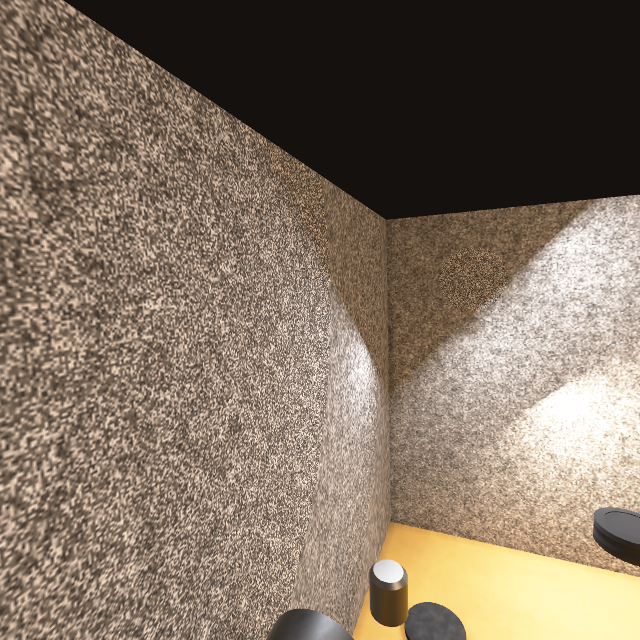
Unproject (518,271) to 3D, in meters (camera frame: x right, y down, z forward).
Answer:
(1.292, -0.316, 2.358)

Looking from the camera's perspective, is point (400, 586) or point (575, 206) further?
point (575, 206)

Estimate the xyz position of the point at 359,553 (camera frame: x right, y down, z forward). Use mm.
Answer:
(226, 1337, 2075)

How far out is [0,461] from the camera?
48.9 cm

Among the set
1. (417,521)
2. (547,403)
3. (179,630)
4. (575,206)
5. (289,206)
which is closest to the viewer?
(179,630)

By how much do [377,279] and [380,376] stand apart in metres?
0.67

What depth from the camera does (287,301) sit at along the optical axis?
1244 mm

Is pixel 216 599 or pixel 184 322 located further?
pixel 216 599

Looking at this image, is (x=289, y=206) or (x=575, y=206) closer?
(x=289, y=206)

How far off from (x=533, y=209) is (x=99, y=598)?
105.28 inches

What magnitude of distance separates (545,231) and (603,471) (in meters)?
1.56

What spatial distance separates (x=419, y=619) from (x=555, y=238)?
2364mm

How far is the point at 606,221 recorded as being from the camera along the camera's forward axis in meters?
2.15

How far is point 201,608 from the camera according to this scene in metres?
0.86

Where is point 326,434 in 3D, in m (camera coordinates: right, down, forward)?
(0.028, 0.502, 1.588)

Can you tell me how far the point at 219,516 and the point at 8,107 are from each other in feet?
2.98

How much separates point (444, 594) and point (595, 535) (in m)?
1.12

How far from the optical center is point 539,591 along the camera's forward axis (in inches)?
86.58

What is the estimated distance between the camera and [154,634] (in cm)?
72.9

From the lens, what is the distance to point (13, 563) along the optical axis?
0.50 metres

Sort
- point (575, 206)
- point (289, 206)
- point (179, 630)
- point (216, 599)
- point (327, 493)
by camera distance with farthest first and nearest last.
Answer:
point (575, 206) → point (327, 493) → point (289, 206) → point (216, 599) → point (179, 630)

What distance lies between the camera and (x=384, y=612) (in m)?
1.64

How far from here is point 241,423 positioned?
100.0 centimetres
